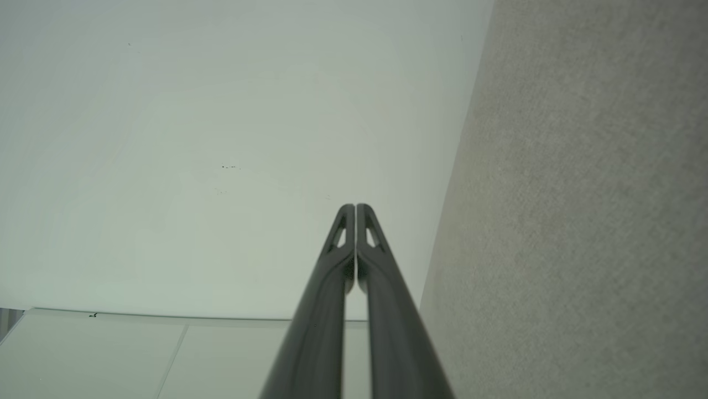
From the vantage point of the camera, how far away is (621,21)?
0.13 meters

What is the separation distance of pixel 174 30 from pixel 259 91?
0.19 m

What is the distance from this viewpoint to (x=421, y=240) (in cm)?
80.0

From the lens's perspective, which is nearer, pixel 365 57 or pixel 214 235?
pixel 365 57

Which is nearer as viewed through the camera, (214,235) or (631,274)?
(631,274)

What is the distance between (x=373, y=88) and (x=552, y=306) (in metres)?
0.48

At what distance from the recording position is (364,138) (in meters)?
0.62

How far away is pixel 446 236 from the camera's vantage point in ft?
1.39

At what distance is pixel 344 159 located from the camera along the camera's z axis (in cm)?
65.4

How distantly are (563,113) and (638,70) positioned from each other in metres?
0.05

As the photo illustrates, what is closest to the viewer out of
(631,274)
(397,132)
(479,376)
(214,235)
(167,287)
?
(631,274)

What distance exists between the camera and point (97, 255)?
2.856 ft

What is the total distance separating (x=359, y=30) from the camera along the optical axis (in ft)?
1.63

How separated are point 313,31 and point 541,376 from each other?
580 millimetres

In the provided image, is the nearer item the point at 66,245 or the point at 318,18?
the point at 318,18

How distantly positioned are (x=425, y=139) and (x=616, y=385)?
0.53m

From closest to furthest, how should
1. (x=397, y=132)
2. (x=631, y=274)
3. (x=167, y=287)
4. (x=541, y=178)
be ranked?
(x=631, y=274)
(x=541, y=178)
(x=397, y=132)
(x=167, y=287)

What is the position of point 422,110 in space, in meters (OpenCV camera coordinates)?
(0.147, -0.182, 0.576)

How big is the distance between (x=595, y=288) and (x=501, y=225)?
4.07 inches

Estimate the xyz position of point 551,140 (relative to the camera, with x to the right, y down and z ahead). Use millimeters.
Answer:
(141, -39, 188)

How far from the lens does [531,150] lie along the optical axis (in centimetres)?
21.0

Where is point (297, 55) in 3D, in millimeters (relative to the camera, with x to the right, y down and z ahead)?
(-109, -274, 527)

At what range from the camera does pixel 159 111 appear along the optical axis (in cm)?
60.3
